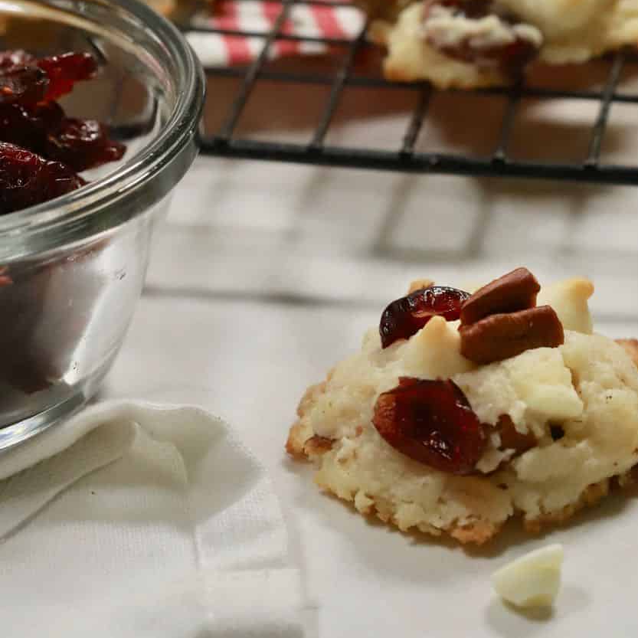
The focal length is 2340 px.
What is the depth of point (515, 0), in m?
0.367
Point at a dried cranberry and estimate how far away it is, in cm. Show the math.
Pixel: (466, 45)
Opposite edges: (425, 5), (527, 63)
Apparent size = sqrt((527 - 425)^2 + (63 - 5)^2) = 117 px
True size: about 1.8 cm
Distance from the camera = focal length * true size / apparent size = 2340 * 1.8 / 117 = 36.0 cm
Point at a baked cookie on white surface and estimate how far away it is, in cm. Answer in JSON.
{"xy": [493, 413], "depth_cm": 28.5}
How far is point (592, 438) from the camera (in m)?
0.290
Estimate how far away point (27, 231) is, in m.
0.278
